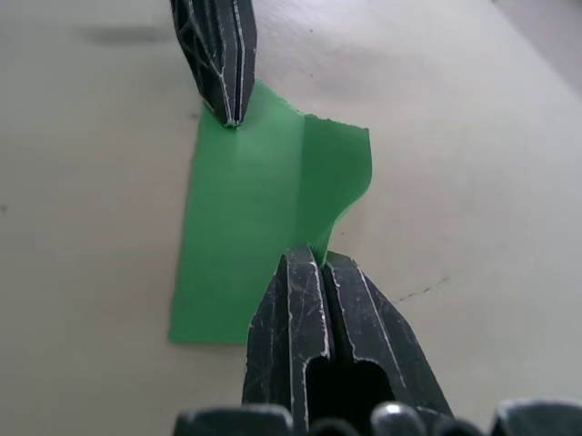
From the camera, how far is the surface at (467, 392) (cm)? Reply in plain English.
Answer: Measured from the camera, the surface at (467, 392) is 11.5 cm away.
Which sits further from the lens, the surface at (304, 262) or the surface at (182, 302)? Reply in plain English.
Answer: Of the surface at (182, 302) and the surface at (304, 262), the one with the larger depth is the surface at (182, 302).
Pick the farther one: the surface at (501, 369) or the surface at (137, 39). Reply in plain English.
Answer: Out of the surface at (501, 369) and the surface at (137, 39), the one further from the camera is the surface at (137, 39).
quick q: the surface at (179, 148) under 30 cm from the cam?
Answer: Yes.
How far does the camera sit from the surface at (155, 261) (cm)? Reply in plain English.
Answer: Relative to the camera, the surface at (155, 261) sits at a depth of 10.8 cm.
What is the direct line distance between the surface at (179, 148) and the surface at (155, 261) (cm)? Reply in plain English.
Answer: In the real scene, the surface at (179, 148) and the surface at (155, 261) are separated by 4.7 cm, point to point.
